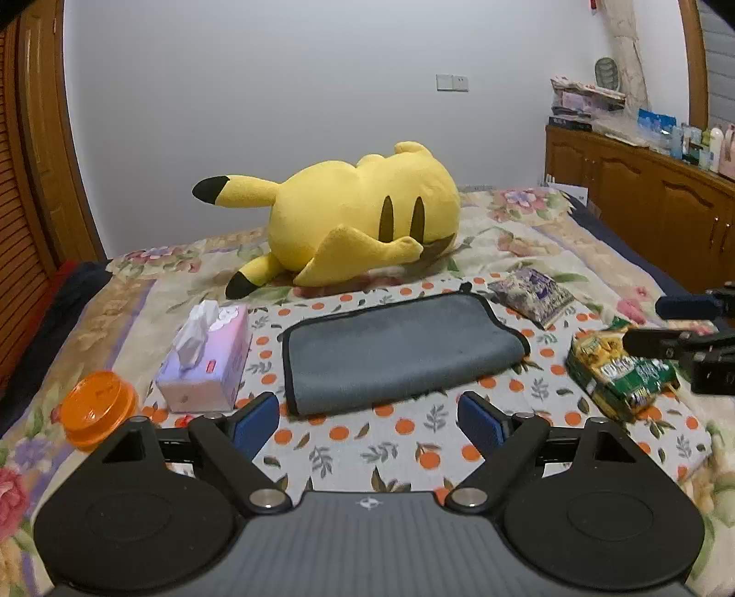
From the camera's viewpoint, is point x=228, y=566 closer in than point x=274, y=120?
yes
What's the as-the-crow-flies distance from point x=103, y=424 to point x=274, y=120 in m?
about 1.559 m
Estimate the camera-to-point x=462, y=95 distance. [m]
about 1.424 m
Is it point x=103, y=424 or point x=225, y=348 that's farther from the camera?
point x=225, y=348
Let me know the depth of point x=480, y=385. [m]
about 0.390 m
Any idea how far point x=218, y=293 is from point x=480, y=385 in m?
about 0.545 m
